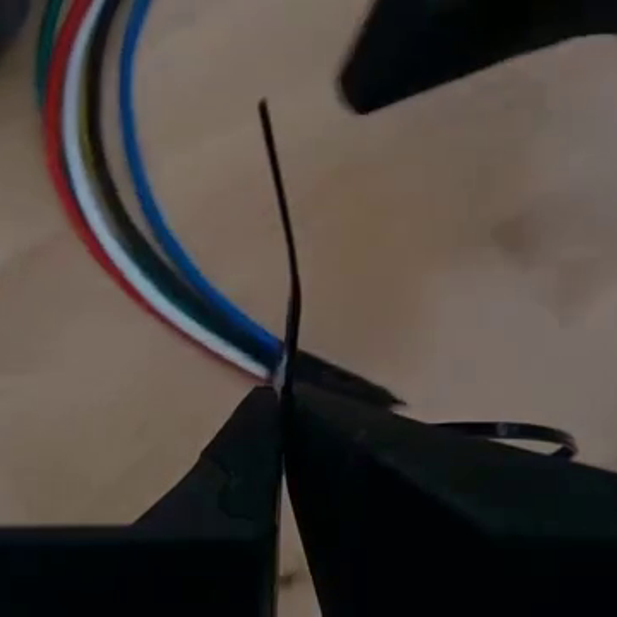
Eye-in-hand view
To aim at the ziptie located at (288, 242), must I shift up or down in what my camera sees?
=> Up.
How far should the end effector advance along its axis to be level with the ziptie located at (288, 242)?
=> 4 inches.
